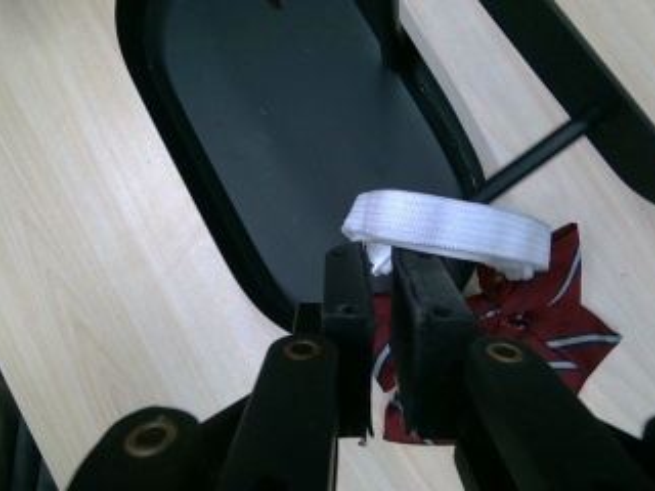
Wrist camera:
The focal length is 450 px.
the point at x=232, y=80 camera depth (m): 0.29
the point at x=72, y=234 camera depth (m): 0.31
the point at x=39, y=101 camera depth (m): 0.32
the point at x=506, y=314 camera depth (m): 0.23
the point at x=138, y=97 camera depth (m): 0.31
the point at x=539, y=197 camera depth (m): 0.26
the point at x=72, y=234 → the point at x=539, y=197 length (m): 0.31
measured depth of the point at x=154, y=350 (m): 0.30
